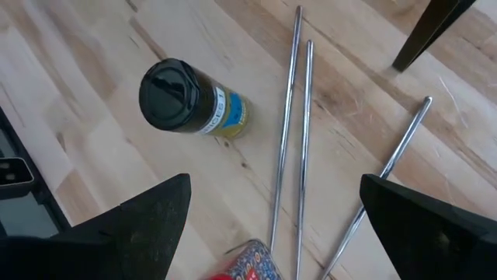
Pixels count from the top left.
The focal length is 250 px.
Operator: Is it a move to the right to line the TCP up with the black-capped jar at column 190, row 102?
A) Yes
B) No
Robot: B)
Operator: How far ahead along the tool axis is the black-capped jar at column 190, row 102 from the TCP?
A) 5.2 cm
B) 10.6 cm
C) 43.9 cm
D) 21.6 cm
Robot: A)
